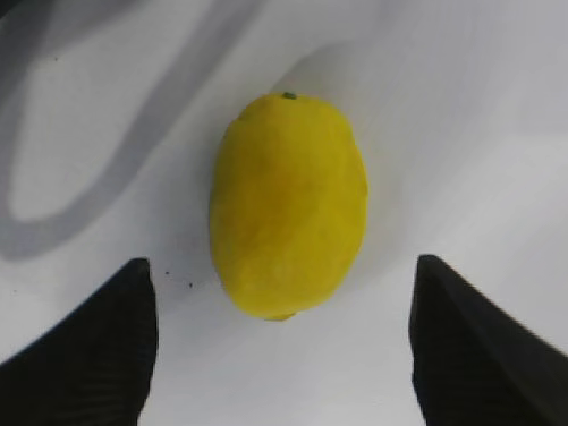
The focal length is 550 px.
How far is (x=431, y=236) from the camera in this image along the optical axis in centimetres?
21.3

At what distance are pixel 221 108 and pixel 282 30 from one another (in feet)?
0.119

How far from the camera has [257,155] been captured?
0.542 ft

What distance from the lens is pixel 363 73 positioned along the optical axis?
7.87 inches

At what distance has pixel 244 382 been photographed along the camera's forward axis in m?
0.236

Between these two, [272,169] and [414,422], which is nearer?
[272,169]

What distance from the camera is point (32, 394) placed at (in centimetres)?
7.2

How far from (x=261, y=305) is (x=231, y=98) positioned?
3.09 inches

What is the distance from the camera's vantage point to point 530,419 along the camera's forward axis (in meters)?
0.068

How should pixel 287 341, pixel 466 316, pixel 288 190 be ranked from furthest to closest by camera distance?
pixel 287 341, pixel 288 190, pixel 466 316

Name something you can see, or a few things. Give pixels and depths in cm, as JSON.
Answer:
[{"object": "lemon", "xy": [288, 205], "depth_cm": 16.2}]

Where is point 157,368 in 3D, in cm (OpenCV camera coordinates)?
(-5.3, 6.5, 23.8)

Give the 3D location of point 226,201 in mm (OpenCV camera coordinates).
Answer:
(-18, -4, 172)

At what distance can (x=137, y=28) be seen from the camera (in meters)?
0.201

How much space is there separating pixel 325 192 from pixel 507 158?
0.080 m

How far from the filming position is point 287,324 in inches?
8.96

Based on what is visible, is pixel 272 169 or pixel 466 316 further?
pixel 272 169
